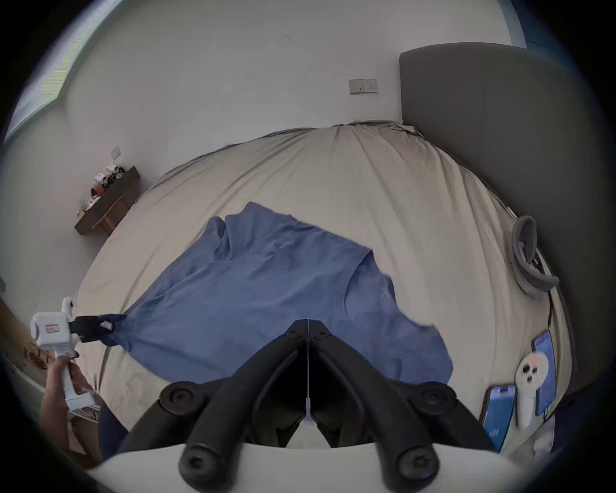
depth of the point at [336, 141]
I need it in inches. Depth: 30.7in.
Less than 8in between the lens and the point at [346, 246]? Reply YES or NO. NO
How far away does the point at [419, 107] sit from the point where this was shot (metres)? About 0.669m.
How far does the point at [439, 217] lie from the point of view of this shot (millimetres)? That's 347mm.
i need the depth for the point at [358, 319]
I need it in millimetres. Estimated at 245mm.
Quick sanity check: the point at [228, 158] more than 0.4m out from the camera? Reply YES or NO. YES
